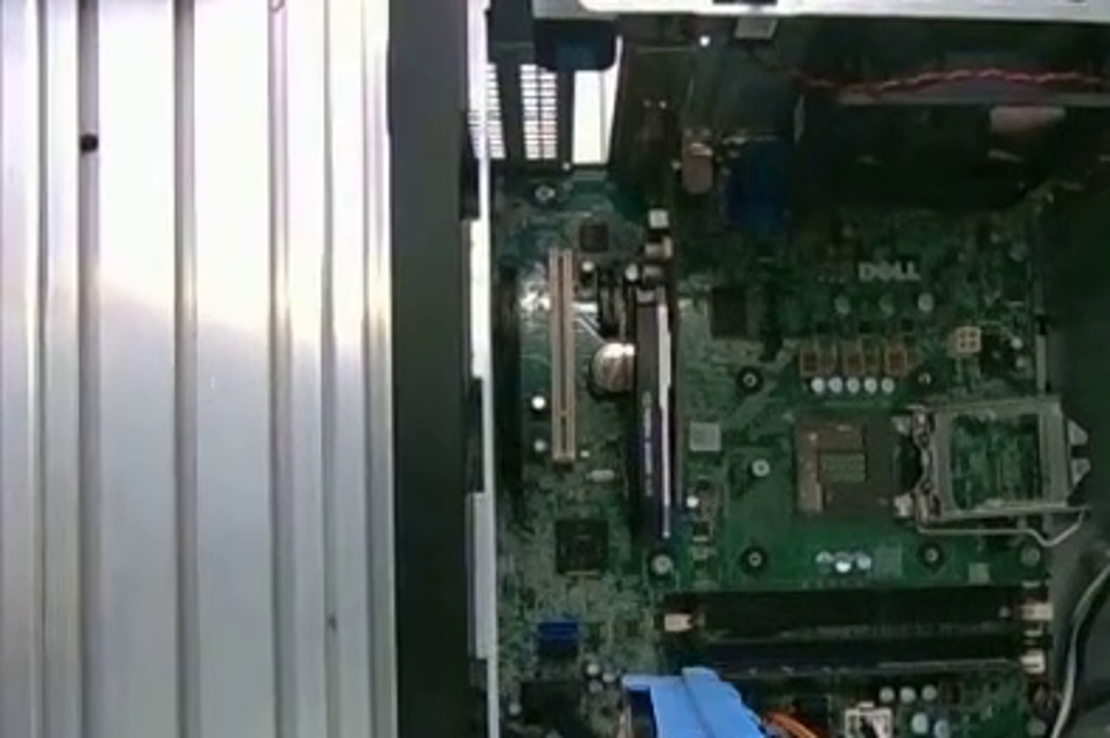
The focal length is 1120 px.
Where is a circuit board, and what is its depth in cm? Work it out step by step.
Location: (812, 339)
Opposite edges: (764, 704), (774, 240)
Apparent size = √((774 - 764)² + (704 - 240)²) = 464 px
Actual size ≈ 19.5 cm
Depth = focal length × actual size / apparent size = 1120 × 19.5 / 464 = 47.1 cm
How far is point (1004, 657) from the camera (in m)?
0.461
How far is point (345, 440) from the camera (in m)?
0.476
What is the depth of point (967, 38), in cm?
32.7
